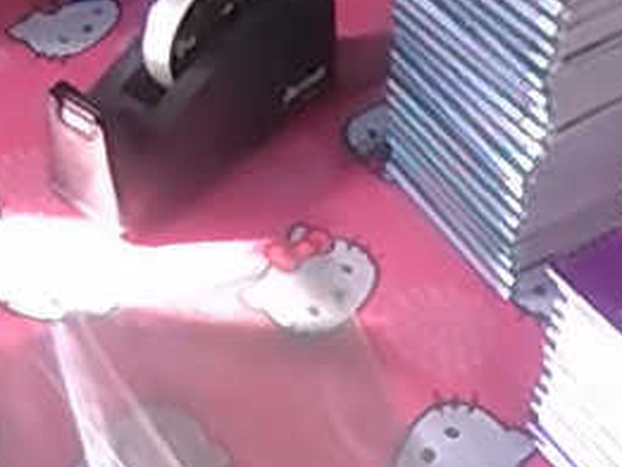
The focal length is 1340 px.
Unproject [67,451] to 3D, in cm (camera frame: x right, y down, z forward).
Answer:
(-13.2, 11.9, 72.0)

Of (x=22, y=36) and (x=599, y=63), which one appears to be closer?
(x=599, y=63)

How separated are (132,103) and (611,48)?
304mm

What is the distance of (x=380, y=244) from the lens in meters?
0.840

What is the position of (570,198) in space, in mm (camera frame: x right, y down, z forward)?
(147, -19, 771)

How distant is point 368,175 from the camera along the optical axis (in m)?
0.885

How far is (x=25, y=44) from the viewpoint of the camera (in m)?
0.991

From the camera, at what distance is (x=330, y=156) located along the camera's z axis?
2.909 ft

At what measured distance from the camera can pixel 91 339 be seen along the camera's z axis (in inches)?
31.20

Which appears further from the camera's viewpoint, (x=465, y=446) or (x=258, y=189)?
(x=258, y=189)

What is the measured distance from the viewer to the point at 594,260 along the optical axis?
65.8 centimetres

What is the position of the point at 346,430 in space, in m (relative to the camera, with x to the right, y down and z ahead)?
(0.020, 0.108, 0.738)

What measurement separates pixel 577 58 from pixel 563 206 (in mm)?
109

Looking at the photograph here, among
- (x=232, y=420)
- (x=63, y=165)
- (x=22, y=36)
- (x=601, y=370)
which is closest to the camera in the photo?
(x=601, y=370)

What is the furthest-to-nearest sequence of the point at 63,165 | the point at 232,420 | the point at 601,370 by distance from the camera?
1. the point at 63,165
2. the point at 232,420
3. the point at 601,370

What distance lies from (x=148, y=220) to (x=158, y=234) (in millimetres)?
12

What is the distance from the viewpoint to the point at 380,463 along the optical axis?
2.384 ft

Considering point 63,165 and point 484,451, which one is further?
point 63,165

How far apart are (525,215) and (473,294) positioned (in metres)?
0.070

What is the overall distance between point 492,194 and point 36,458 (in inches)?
11.58

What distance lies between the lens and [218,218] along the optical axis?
0.841 metres

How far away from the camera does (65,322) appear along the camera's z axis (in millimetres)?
801

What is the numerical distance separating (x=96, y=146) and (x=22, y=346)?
0.130 meters
